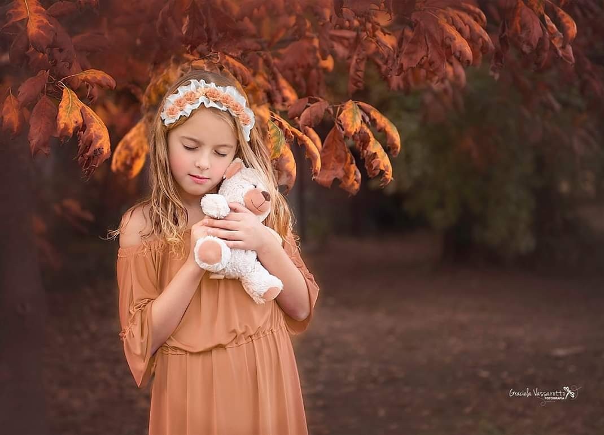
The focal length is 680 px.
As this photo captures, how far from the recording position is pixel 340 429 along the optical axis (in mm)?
4688

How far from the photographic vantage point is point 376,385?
5.61 m

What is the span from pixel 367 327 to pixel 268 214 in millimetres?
5768

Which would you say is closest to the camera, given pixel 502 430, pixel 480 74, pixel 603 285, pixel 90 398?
pixel 502 430

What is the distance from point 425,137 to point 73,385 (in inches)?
207

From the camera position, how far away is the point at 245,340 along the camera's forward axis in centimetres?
201

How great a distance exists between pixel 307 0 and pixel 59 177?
9.51 metres

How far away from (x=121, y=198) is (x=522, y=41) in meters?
7.79

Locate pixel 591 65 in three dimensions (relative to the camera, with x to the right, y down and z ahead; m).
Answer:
(1.32, -0.69, 3.12)

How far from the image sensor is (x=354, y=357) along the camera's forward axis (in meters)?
6.47

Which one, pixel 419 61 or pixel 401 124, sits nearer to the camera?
pixel 419 61

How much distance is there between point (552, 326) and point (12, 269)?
5764mm

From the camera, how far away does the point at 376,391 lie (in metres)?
5.44

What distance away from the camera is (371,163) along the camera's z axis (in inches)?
87.6

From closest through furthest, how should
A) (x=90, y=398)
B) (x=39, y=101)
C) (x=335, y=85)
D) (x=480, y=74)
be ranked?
(x=39, y=101) < (x=90, y=398) < (x=335, y=85) < (x=480, y=74)

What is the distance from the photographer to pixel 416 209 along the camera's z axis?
32.8 ft

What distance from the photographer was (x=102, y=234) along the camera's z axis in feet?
36.1

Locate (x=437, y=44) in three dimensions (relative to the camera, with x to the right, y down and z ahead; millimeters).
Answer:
(422, -539, 2129)

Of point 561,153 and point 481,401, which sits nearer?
point 481,401

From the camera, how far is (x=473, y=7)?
96.7 inches

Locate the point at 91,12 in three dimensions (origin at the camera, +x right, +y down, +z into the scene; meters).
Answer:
(-0.97, -0.95, 3.15)

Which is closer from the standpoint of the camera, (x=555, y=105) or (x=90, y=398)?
(x=555, y=105)

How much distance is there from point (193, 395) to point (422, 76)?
1947 mm
